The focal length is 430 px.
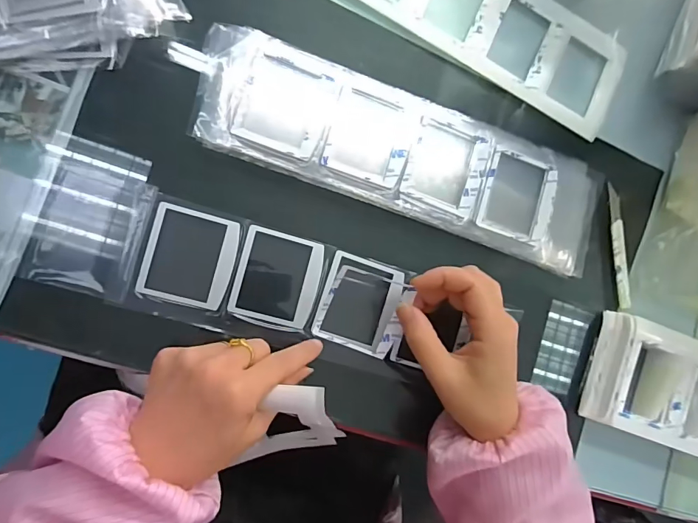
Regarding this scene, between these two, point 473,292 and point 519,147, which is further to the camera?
point 519,147

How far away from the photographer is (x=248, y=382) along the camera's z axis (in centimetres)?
25.7

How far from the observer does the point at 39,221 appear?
285mm

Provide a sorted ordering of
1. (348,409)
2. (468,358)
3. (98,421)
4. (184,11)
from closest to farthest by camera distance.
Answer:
(98,421) < (468,358) < (184,11) < (348,409)

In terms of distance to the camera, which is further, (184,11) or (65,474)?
(184,11)

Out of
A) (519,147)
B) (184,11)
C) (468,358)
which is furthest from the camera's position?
(519,147)

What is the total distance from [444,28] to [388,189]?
0.484ft

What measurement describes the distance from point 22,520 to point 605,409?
41.9 cm

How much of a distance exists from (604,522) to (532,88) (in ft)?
2.015

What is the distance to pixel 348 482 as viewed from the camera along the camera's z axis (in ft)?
1.735

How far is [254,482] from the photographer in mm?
476

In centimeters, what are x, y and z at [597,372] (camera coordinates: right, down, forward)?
(21.1, 9.5, 37.8)

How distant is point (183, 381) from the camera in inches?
9.92

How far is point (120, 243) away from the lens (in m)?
0.296

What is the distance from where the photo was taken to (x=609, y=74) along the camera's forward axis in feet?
1.310

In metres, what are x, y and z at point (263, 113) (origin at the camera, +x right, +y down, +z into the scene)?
(-0.061, -0.105, 0.310)

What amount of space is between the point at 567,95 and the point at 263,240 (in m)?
0.290

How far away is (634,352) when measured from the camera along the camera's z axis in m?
0.365

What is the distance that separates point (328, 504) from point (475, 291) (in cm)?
37.3

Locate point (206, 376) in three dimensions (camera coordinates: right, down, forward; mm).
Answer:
(-84, 68, 249)

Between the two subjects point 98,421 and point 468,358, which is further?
point 468,358

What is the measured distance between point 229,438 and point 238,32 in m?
0.280

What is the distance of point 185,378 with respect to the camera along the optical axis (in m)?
0.252
